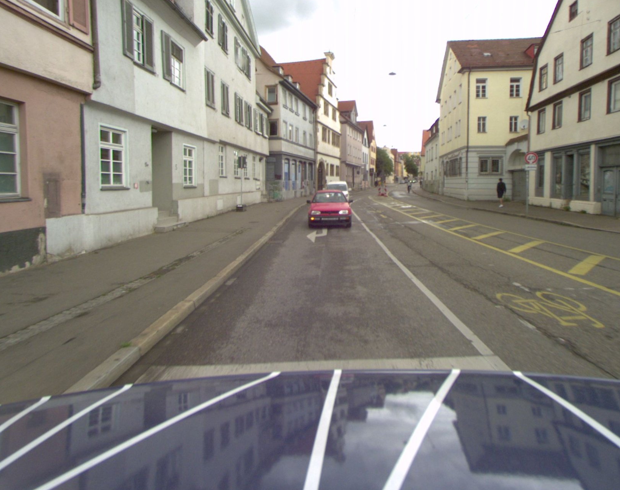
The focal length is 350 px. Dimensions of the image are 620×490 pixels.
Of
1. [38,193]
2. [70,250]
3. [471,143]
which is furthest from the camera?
[471,143]

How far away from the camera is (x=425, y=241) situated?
1091 centimetres

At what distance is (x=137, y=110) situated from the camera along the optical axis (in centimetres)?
987

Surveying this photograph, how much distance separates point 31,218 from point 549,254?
11.5 m

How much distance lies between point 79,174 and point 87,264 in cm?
202

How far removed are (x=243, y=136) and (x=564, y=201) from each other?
18.9 metres

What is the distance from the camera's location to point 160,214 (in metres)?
12.8

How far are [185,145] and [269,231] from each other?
15.5 feet

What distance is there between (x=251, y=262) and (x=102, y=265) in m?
3.15

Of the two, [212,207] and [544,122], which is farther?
[544,122]

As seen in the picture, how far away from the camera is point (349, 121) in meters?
52.6

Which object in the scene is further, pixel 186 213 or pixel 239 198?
pixel 239 198

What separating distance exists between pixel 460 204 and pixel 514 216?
8.44 m

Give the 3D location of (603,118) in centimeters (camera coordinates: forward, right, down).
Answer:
(1473, 1389, -589)

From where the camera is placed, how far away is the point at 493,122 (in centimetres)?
2628

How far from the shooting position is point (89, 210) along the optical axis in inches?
349

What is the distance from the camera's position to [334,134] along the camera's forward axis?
43.0 meters

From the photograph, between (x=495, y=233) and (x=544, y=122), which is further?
(x=544, y=122)

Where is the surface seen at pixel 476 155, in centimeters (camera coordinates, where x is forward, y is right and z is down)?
(2718, 1382, -739)

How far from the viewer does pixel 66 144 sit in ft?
25.5

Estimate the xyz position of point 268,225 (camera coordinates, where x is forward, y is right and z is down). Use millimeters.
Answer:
(14294, -1613, -834)

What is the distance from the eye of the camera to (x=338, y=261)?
871 centimetres

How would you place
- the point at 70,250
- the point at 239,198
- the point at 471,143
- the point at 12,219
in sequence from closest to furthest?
the point at 12,219, the point at 70,250, the point at 239,198, the point at 471,143
